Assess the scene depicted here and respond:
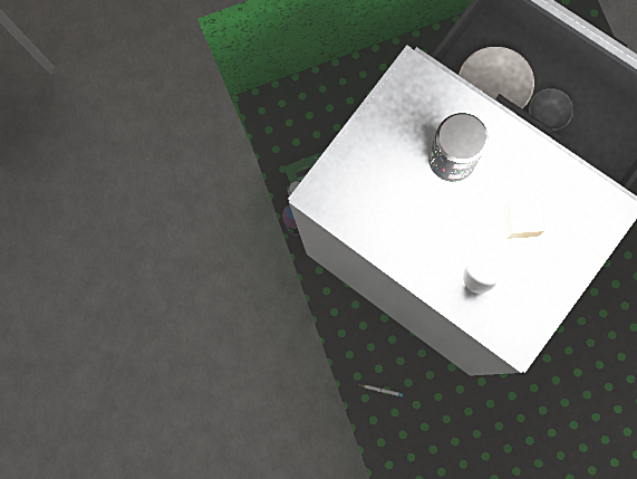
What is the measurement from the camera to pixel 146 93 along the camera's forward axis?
97.61 inches

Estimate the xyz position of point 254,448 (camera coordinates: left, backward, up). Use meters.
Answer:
(0.195, -2.243, -0.641)

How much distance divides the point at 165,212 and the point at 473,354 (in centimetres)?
139.7

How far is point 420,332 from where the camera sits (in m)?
1.491

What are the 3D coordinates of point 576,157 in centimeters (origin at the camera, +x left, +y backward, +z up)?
(-40.2, -116.6, 12.7)

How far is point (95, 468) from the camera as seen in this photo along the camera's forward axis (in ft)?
7.389

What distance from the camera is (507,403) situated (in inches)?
61.31

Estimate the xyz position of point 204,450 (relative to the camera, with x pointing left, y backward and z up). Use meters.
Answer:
(0.351, -2.248, -0.650)

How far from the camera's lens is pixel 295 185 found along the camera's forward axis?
1.576 meters

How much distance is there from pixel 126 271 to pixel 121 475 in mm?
635

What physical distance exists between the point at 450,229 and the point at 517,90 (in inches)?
16.54

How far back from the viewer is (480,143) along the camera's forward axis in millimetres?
1053

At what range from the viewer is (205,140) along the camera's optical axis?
243.9 centimetres

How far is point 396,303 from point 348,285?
27.8cm

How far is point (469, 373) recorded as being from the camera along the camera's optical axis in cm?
154.6

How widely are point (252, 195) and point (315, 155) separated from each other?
0.784m

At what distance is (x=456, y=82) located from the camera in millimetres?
1188
